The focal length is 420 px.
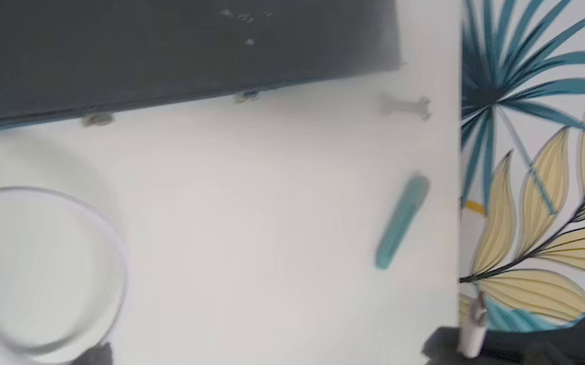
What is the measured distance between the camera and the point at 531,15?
2.209ft

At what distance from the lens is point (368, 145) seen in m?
0.477

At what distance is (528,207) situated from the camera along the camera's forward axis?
2.263 ft

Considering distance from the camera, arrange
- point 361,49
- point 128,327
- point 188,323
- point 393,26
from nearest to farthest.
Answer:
1. point 128,327
2. point 188,323
3. point 361,49
4. point 393,26

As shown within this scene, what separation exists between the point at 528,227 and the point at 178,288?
611 millimetres

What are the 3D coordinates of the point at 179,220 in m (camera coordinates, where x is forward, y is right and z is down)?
(0.292, -0.074, 0.022)

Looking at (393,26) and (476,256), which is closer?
(393,26)

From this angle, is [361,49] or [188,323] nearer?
[188,323]

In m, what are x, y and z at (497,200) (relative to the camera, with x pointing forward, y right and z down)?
(0.722, 0.358, 0.026)

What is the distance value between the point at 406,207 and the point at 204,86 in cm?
36.6

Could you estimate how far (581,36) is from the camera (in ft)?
2.061

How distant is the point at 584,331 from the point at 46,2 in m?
0.262

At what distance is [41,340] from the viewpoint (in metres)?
0.235

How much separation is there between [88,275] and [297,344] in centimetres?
20.7

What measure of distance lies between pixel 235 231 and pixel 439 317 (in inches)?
17.72

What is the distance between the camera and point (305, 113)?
0.389m

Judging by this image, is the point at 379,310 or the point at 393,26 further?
the point at 379,310

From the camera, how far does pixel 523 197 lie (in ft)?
2.277

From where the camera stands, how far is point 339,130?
0.432m

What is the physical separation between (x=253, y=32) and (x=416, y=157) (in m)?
0.372

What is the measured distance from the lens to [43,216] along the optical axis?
23.0cm

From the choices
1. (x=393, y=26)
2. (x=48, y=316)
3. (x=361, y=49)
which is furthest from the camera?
(x=393, y=26)

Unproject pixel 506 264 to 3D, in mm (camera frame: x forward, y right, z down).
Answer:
(718, 365, 127)
